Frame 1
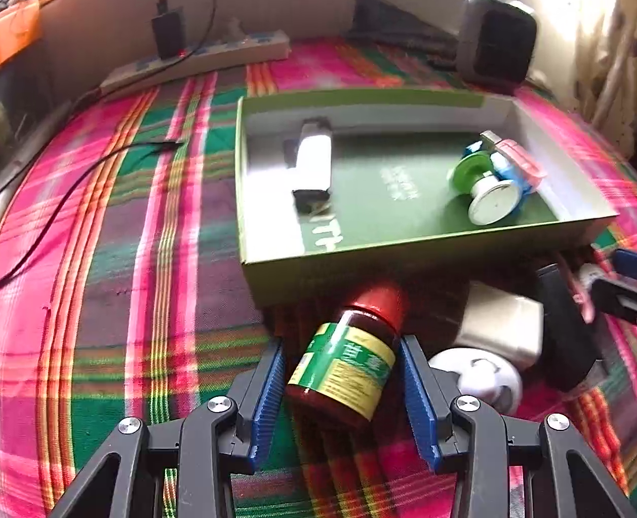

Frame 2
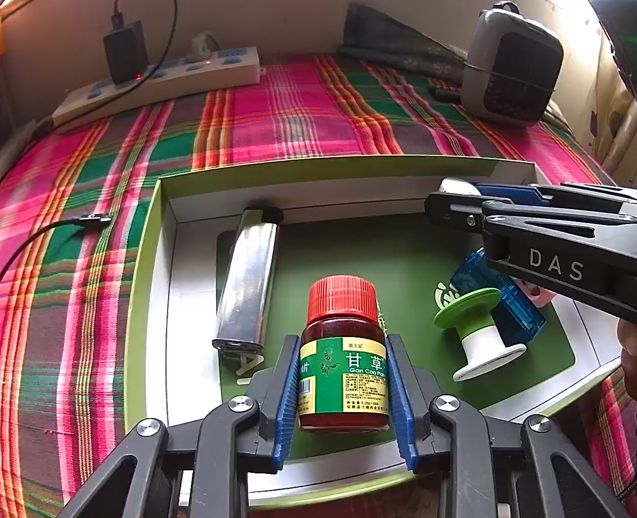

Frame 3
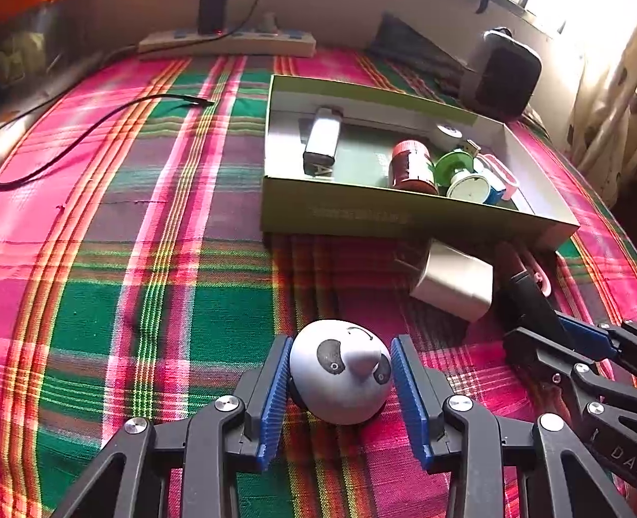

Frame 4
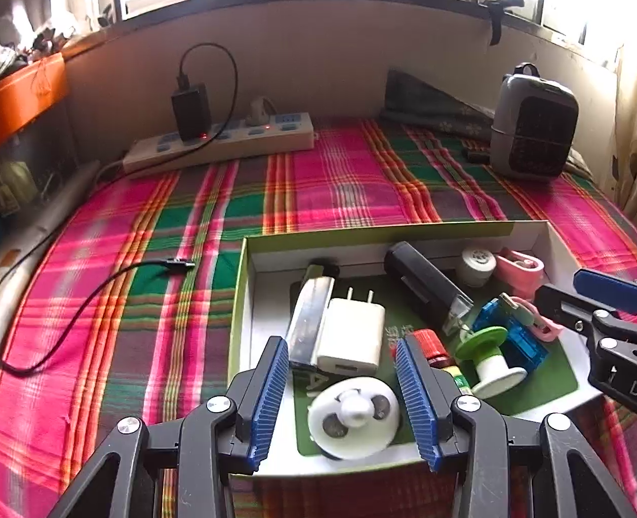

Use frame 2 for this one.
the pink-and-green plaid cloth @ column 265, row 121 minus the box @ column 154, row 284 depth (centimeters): 11.1
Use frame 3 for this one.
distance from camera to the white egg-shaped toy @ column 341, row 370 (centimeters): 10.2
